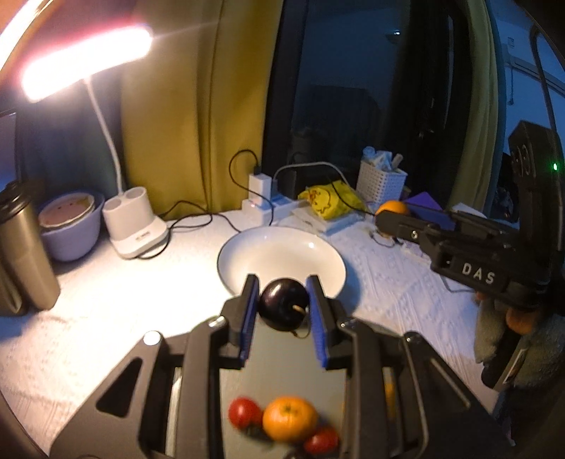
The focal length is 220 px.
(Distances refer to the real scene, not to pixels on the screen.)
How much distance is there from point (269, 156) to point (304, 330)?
38.8cm

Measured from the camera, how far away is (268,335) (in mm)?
219

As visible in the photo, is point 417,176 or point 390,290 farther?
point 417,176

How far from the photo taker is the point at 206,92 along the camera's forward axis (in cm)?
29.3

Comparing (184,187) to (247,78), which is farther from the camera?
(184,187)

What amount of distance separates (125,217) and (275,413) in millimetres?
343

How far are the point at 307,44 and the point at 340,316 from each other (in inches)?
21.91

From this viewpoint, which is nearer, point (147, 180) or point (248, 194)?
point (147, 180)

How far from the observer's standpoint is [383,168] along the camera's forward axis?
472mm

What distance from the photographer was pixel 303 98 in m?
0.462

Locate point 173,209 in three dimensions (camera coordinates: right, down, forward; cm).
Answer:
(-21.8, -3.8, 39.7)

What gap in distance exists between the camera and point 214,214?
43.2cm

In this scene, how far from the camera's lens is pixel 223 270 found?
272mm

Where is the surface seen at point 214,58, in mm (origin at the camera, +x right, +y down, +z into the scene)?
(-109, -276, 260)

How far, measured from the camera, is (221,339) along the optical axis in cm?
7.1

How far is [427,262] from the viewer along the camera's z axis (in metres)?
0.353

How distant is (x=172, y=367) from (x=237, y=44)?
1.316ft

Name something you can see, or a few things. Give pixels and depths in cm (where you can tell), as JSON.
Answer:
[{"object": "white basket", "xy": [380, 181], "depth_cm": 46.8}, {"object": "lit desk lamp", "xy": [136, 225], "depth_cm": 31.3}, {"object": "yellow bag", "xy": [328, 201], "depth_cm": 41.5}, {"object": "steel tumbler", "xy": [23, 254]}, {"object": "dark tray", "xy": [283, 360], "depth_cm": 19.4}, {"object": "lilac bowl", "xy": [72, 228]}]
